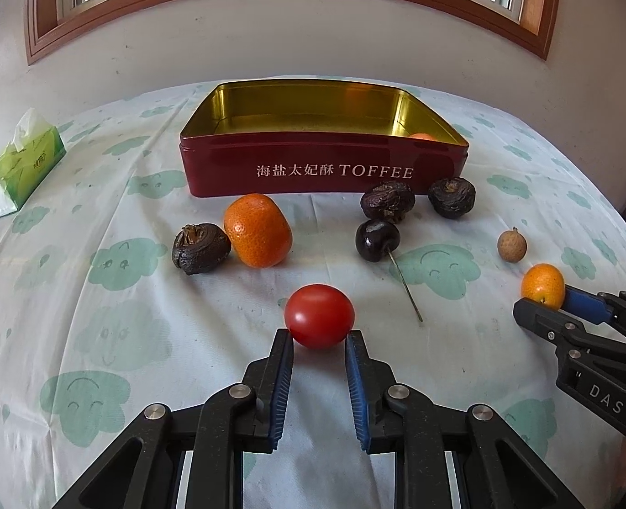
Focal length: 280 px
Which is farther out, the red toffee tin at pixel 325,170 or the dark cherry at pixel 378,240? the red toffee tin
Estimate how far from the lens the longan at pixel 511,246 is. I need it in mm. ~170mm
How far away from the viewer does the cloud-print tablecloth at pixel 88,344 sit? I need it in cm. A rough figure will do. ~12cm
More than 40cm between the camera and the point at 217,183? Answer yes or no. no
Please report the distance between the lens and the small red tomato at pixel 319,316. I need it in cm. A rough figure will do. ~11cm
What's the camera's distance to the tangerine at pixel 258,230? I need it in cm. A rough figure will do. ~14cm
